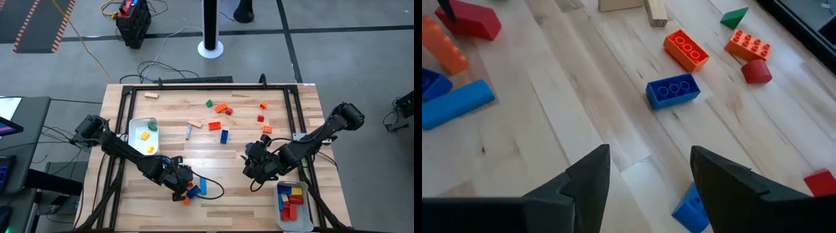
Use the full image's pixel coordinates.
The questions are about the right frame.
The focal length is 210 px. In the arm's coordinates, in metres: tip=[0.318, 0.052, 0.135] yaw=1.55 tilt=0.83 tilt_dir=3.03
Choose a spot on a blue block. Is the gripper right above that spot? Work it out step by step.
Blue block: pixel (690, 211)
Going straight down, the gripper lands at: (630, 190)
Error right in the picture ≈ 0.061 m
Error up in the picture ≈ -0.022 m
Picture right, in the arm's axes = (cos(yaw), sin(yaw)) = (cos(1.55), sin(1.55)) = (0.021, 1.000)
Picture up, in the arm's axes = (-sin(yaw), cos(yaw)) = (-1.000, 0.021)
Move = error right × picture right + error up × picture up = 0.061 × (0.021, 1.000) + (-0.022) × (-1.000, 0.021) = (0.023, 0.061) m
Target = tip + move = (0.318, 0.052) + (0.023, 0.061) = (0.341, 0.113) m
Distance to move = √(0.023² + 0.061²) = 0.065 m
Lined up (within 0.02 m)? 0.065 ≥ 0.02, so no
